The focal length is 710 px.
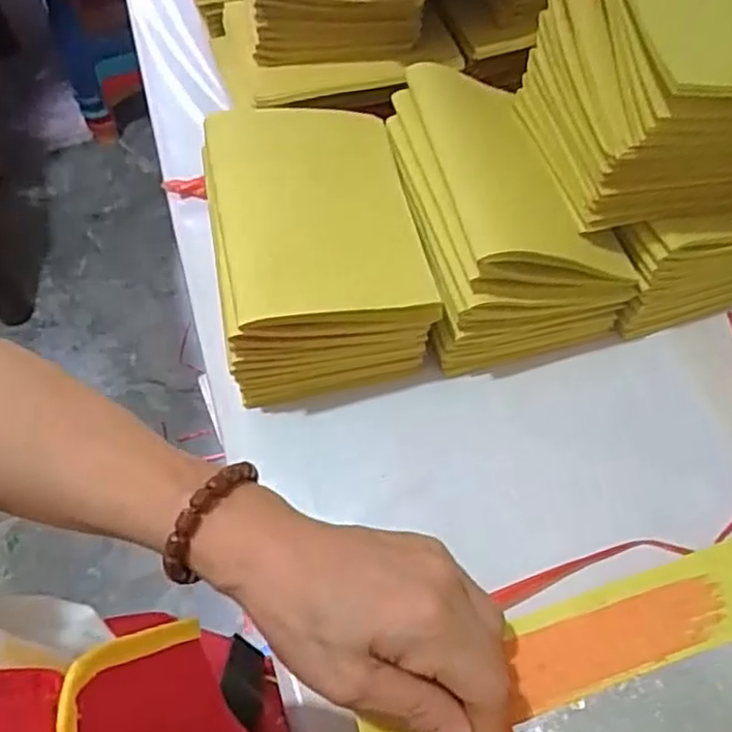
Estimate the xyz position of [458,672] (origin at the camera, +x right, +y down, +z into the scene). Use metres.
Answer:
(0.032, 0.107, 0.249)

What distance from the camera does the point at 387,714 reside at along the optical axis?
25.8 cm

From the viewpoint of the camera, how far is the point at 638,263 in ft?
1.400

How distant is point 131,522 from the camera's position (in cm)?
28.7

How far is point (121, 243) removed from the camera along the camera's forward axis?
1766 millimetres

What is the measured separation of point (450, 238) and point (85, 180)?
1.847 m

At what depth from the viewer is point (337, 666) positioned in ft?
0.818

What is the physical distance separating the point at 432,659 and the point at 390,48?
1.445 feet

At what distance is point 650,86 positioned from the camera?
34.5cm

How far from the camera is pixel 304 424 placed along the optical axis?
18.17 inches

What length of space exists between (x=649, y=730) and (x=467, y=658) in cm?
10.7

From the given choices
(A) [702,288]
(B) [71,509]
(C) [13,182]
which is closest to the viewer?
(B) [71,509]

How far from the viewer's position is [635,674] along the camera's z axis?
0.308m

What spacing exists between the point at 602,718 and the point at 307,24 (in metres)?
0.461

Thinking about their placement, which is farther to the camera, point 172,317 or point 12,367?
point 172,317

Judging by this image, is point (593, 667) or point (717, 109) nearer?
point (593, 667)

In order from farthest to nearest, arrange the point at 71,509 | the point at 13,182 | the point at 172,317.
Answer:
the point at 13,182 > the point at 172,317 > the point at 71,509

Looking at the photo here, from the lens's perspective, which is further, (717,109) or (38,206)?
(38,206)

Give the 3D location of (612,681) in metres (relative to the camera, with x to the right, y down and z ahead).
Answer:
(0.107, 0.137, 0.307)

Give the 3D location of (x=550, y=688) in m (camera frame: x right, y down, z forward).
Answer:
(0.080, 0.139, 0.308)

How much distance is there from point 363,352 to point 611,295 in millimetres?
155

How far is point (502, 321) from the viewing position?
1.404 ft

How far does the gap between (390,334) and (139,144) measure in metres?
1.722
